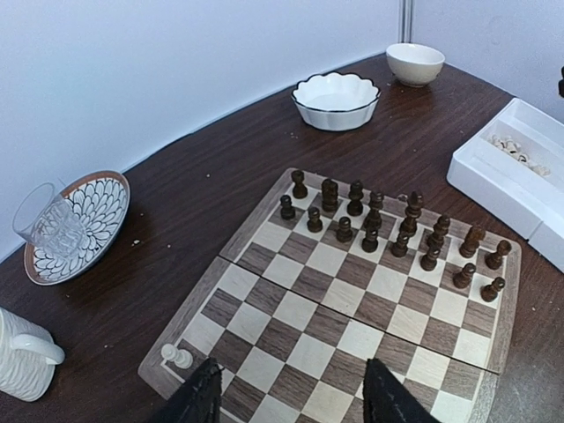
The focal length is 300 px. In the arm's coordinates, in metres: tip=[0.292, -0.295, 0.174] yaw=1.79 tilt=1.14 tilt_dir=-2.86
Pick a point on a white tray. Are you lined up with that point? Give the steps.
White tray: at (494, 191)
Where the gripper would land if it went straight down: (316, 406)
Error right in the picture ≈ 0.218 m
Error up in the picture ≈ 0.193 m
Picture right, in the arm's axes = (cos(yaw), sin(yaw)) = (cos(1.79), sin(1.79)) = (-0.217, 0.976)
Picture up, in the arm's axes = (-sin(yaw), cos(yaw)) = (-0.976, -0.217)
Move = error right * picture right + error up * picture up = 0.218 * (-0.217, 0.976) + 0.193 * (-0.976, -0.217) = (-0.236, 0.171) m
Target = tip + move = (0.292, -0.295) + (-0.236, 0.171) = (0.056, -0.124) m
Distance to move = sqrt((-0.236)^2 + 0.171^2) = 0.291 m
Lined up (within 0.02 m)? 0.291 >= 0.02, so no
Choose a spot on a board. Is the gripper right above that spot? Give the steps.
Board: at (293, 303)
Where the gripper would land if it went straight down: (316, 406)
Error right in the picture ≈ -0.018 m
Error up in the picture ≈ 0.089 m
Picture right, in the arm's axes = (cos(yaw), sin(yaw)) = (cos(1.79), sin(1.79)) = (-0.217, 0.976)
Picture up, in the arm's axes = (-sin(yaw), cos(yaw)) = (-0.976, -0.217)
Move = error right * picture right + error up * picture up = -0.018 * (-0.217, 0.976) + 0.089 * (-0.976, -0.217) = (-0.083, -0.037) m
Target = tip + move = (0.292, -0.295) + (-0.083, -0.037) = (0.209, -0.332) m
Distance to move = sqrt((-0.083)^2 + (-0.037)^2) = 0.091 m
Lined up (within 0.02 m)? 0.091 >= 0.02, so no
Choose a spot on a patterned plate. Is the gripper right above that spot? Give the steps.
Patterned plate: at (99, 197)
Where the gripper would land if it went straight down: (316, 406)
Error right in the picture ≈ -0.331 m
Error up in the picture ≈ 0.269 m
Picture right, in the arm's axes = (cos(yaw), sin(yaw)) = (cos(1.79), sin(1.79)) = (-0.217, 0.976)
Picture up, in the arm's axes = (-sin(yaw), cos(yaw)) = (-0.976, -0.217)
Move = error right * picture right + error up * picture up = -0.331 * (-0.217, 0.976) + 0.269 * (-0.976, -0.217) = (-0.191, -0.381) m
Target = tip + move = (0.292, -0.295) + (-0.191, -0.381) = (0.101, -0.676) m
Distance to move = sqrt((-0.191)^2 + (-0.381)^2) = 0.426 m
Lined up (within 0.02 m)? 0.426 >= 0.02, so no
